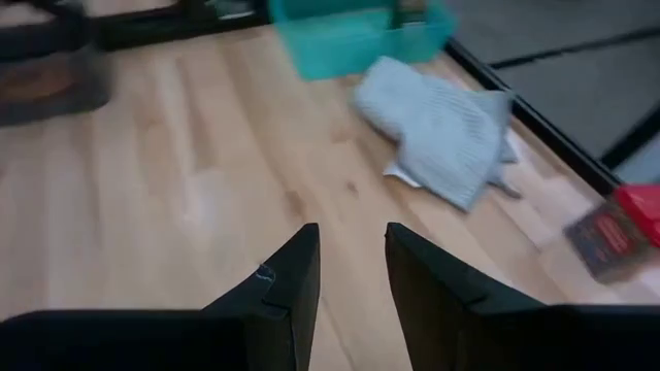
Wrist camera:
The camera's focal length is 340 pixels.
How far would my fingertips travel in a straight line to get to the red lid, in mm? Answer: around 329 mm
